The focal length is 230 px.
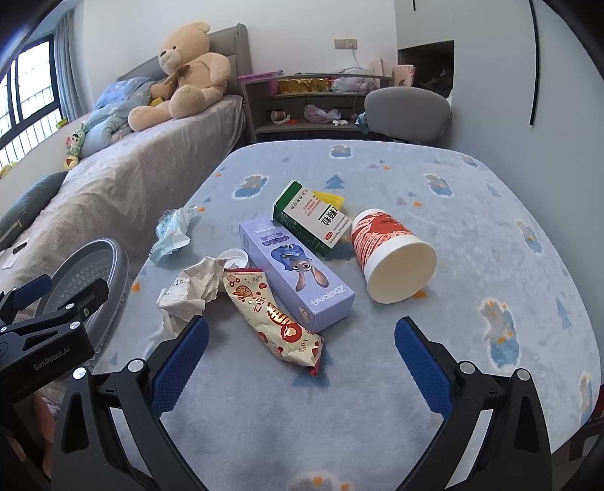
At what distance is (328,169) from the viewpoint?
42.0 centimetres

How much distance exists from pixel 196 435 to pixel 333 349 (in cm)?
14.3

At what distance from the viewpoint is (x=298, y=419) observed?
0.474 feet

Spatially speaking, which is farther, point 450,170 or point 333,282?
point 450,170

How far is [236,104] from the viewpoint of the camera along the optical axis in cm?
126.2

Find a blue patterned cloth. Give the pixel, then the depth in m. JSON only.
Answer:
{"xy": [472, 234], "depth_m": 0.270}

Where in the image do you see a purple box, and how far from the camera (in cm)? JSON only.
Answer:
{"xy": [298, 272], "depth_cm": 20.4}

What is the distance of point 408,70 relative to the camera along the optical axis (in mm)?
1039

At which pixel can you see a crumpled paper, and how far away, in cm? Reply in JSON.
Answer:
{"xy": [193, 291], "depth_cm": 18.3}

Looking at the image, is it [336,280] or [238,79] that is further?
[238,79]

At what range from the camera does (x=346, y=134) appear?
120.3 centimetres

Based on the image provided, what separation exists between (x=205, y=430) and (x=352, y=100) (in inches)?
64.64

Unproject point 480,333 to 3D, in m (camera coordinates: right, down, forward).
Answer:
(0.178, 0.081, 0.171)

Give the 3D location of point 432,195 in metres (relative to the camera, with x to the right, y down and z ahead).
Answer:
(0.221, -0.099, 0.343)

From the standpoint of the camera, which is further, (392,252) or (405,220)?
(405,220)

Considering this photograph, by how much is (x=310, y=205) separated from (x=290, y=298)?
102 millimetres

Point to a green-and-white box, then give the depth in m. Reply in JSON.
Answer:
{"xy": [313, 219], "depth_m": 0.242}

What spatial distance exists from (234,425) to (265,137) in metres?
1.463

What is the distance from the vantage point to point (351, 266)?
9.81 inches

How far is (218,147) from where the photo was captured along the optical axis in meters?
1.137

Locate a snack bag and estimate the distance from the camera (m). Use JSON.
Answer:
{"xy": [276, 317], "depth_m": 0.172}

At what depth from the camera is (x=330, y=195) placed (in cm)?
32.8

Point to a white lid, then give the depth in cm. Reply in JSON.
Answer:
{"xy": [234, 259], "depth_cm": 27.0}
